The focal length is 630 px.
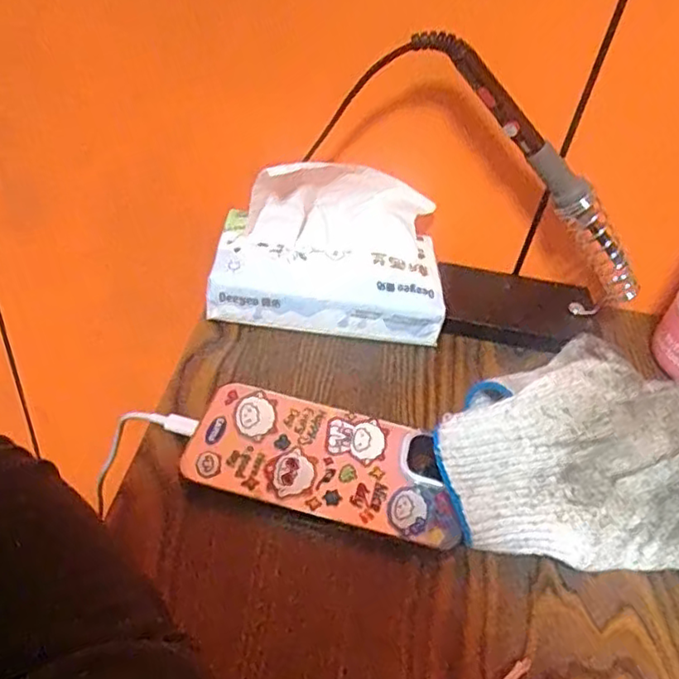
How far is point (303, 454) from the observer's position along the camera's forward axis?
330 millimetres

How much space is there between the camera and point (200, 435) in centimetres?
33.0

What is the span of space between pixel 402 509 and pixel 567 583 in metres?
0.09

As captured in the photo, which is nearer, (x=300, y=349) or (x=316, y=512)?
(x=316, y=512)

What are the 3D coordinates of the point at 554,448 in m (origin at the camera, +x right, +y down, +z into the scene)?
(0.102, 0.052, 0.299)

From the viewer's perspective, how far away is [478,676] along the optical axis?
10.52 inches

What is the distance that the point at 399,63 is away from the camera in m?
0.36

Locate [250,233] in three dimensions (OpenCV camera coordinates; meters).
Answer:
(-0.056, -0.067, 0.401)

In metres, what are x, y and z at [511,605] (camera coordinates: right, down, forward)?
(0.080, 0.124, 0.294)

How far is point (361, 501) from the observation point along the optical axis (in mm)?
315

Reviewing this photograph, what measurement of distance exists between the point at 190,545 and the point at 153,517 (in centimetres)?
2.5

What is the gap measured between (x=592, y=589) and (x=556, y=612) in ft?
0.08

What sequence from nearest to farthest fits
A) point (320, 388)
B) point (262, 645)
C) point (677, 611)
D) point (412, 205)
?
1. point (262, 645)
2. point (677, 611)
3. point (320, 388)
4. point (412, 205)

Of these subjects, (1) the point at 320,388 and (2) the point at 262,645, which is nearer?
(2) the point at 262,645

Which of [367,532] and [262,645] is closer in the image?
[262,645]

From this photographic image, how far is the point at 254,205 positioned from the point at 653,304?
0.990 feet

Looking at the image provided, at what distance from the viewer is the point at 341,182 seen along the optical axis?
414 millimetres

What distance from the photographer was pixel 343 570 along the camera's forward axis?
0.964 feet

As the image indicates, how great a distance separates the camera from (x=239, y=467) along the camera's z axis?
319 millimetres

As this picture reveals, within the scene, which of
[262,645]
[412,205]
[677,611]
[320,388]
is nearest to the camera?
[262,645]

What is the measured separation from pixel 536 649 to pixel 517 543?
45mm

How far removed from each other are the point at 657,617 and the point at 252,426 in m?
0.22

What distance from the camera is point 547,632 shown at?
0.29 meters
